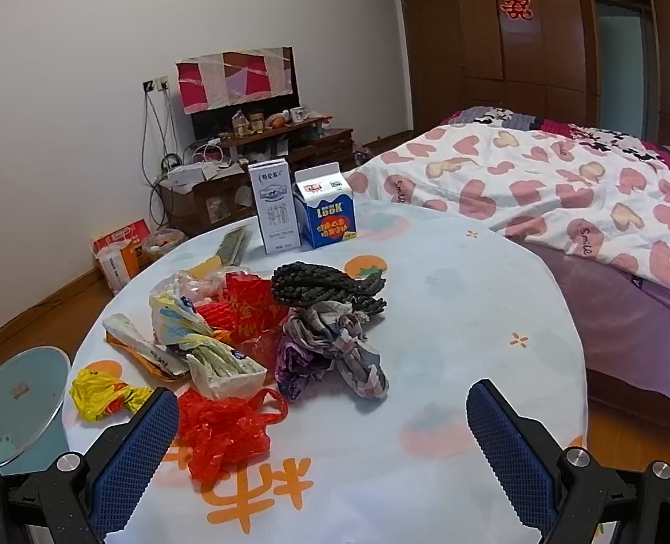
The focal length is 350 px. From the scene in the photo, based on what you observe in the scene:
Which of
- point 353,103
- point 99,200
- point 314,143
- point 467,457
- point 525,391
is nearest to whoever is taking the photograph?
point 467,457

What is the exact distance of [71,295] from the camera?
1702 millimetres

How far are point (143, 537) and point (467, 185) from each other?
1.012m

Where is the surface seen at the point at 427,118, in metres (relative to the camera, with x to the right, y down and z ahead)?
(1.162, -1.917, 4.009)

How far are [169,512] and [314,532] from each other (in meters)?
0.104

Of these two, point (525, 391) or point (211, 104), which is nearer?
point (525, 391)

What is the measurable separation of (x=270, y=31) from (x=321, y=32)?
1.988 feet

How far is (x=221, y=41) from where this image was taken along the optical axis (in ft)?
6.625

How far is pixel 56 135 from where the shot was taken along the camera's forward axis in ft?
4.636

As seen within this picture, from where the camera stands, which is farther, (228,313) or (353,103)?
(353,103)

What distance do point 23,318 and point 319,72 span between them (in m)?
2.984

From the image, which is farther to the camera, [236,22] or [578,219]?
[236,22]

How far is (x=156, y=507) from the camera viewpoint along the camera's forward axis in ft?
0.612

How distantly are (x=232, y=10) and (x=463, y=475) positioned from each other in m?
2.844

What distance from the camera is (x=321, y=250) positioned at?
1.668ft

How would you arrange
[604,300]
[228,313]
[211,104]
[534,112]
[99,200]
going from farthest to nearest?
[534,112] → [211,104] → [99,200] → [604,300] → [228,313]

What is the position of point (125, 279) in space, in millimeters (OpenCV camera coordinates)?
(-1093, 29, 1622)

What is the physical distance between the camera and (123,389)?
0.862ft

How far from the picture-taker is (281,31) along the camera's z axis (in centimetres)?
236.5

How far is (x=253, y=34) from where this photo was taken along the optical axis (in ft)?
7.175

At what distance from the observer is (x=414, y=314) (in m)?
0.361

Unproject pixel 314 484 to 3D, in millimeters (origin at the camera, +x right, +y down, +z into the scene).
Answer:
(-12, 139, 203)

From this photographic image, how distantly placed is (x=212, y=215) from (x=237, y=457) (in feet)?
6.158
